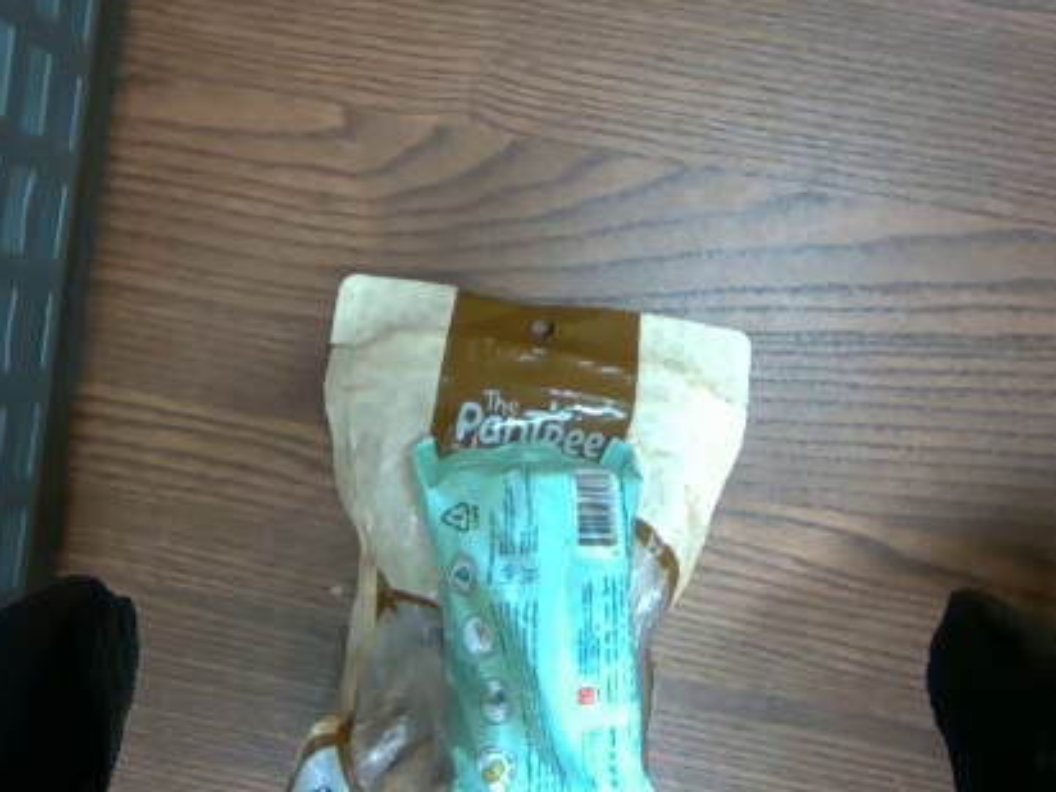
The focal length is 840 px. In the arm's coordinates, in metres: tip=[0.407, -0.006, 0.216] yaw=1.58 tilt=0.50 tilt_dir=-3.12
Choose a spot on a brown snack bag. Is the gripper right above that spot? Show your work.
Brown snack bag: at (472, 370)
Going straight down, the gripper lands at: (523, 456)
Gap right in the image ≈ -0.018 m
Gap up in the image ≈ 0.028 m
Image right, in the arm's axes = (cos(yaw), sin(yaw)) = (cos(1.58), sin(1.58)) = (-0.009, 1.000)
Image up, in the arm's axes = (-sin(yaw), cos(yaw)) = (-1.000, -0.009)
Move = gap right * image right + gap up * image up = -0.018 * (-0.009, 1.000) + 0.028 * (-1.000, -0.009) = (-0.028, -0.018) m
Goal = tip + move = (0.407, -0.006) + (-0.028, -0.018) = (0.379, -0.024) m
Distance to move = sqrt((-0.028)^2 + (-0.018)^2) = 0.033 m
Lined up (within 0.02 m)? 0.033 >= 0.02, so no
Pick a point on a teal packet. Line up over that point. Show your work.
Teal packet: at (529, 506)
Going straight down, the gripper lands at: (523, 456)
Gap right in the image ≈ 0.003 m
Gap up in the image ≈ -0.015 m
Image right, in the arm's axes = (cos(yaw), sin(yaw)) = (cos(1.58), sin(1.58)) = (-0.009, 1.000)
Image up, in the arm's axes = (-sin(yaw), cos(yaw)) = (-1.000, -0.009)
Move = gap right * image right + gap up * image up = 0.003 * (-0.009, 1.000) + (-0.015) * (-1.000, -0.009) = (0.015, 0.003) m
Goal = tip + move = (0.407, -0.006) + (0.015, 0.003) = (0.422, -0.003) m
Distance to move = sqrt(0.015^2 + 0.003^2) = 0.015 m
Already lined up (within 0.02 m)? 0.015 < 0.02, so yes
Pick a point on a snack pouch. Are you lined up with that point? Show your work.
Snack pouch: at (547, 393)
Going straight down, the gripper lands at: (523, 456)
Gap right in the image ≈ 0.008 m
Gap up in the image ≈ 0.020 m
Image right, in the arm's axes = (cos(yaw), sin(yaw)) = (cos(1.58), sin(1.58)) = (-0.009, 1.000)
Image up, in the arm's axes = (-sin(yaw), cos(yaw)) = (-1.000, -0.009)
Move = gap right * image right + gap up * image up = 0.008 * (-0.009, 1.000) + 0.020 * (-1.000, -0.009) = (-0.020, 0.008) m
Goal = tip + move = (0.407, -0.006) + (-0.020, 0.008) = (0.387, 0.002) m
Distance to move = sqrt((-0.020)^2 + 0.008^2) = 0.022 m
Lined up (within 0.02 m)? 0.022 >= 0.02, so no
